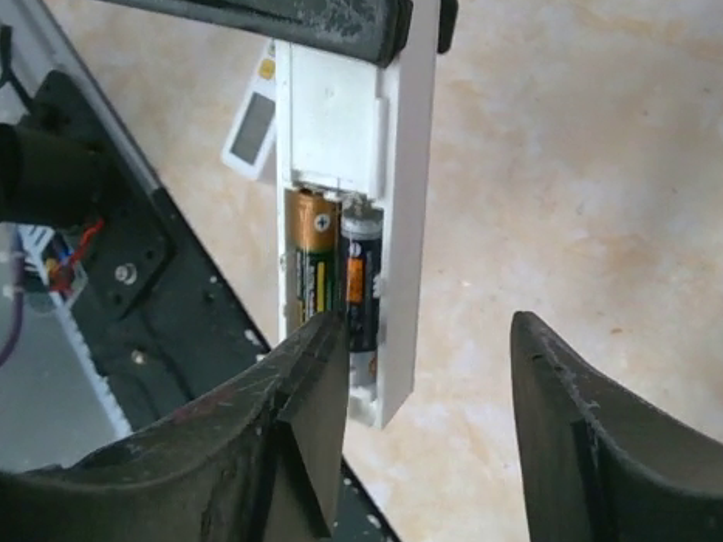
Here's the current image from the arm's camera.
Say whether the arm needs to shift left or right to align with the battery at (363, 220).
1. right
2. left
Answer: 2. left
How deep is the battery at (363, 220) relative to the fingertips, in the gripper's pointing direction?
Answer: 0.014 m.
